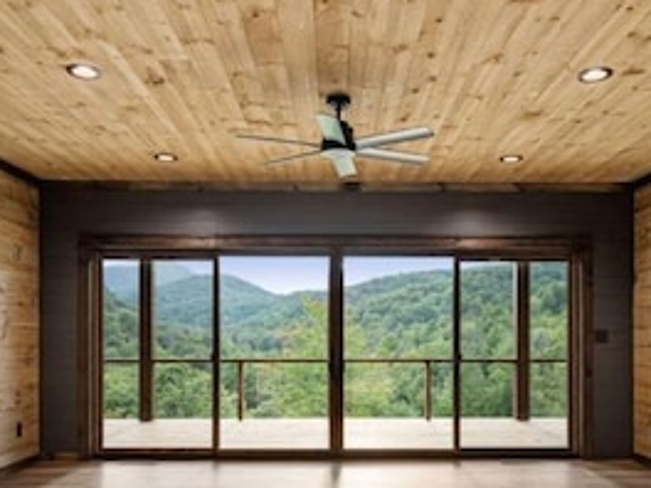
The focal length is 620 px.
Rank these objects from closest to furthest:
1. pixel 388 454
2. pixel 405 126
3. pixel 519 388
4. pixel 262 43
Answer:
pixel 262 43
pixel 405 126
pixel 388 454
pixel 519 388

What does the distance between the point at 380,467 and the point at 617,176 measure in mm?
3371

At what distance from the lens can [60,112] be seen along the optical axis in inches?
163

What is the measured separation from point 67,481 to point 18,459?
31.2 inches

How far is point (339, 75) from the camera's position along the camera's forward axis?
3.50 meters

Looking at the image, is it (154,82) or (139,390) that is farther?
(139,390)

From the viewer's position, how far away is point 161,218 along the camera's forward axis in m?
5.94

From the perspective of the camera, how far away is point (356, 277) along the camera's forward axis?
6.14 meters

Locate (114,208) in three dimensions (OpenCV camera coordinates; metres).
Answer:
(-1.97, -0.28, 5.95)

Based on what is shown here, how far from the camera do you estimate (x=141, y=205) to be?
5.95 meters

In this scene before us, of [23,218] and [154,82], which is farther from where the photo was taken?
[23,218]

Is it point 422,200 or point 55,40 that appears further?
point 422,200

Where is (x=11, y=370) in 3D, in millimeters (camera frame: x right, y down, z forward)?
(-2704, 1129, 5276)

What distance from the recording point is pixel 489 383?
27.1 ft

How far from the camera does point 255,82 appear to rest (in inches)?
142

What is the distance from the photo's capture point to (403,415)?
27.8 ft

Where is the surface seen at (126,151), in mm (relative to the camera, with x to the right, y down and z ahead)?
(-1533, -670, 4978)

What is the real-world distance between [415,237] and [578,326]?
1795 mm

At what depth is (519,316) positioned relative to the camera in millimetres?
8224

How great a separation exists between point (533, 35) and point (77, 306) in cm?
461

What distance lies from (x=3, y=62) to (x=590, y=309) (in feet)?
16.6

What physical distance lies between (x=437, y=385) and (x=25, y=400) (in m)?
5.32

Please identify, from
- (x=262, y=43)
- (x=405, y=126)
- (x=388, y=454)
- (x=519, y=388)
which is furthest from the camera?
(x=519, y=388)
